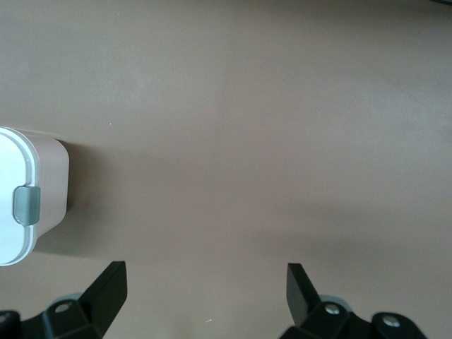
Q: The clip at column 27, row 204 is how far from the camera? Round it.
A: Roughly 44 cm from the viewpoint.
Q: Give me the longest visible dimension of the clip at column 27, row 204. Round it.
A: 7 cm.
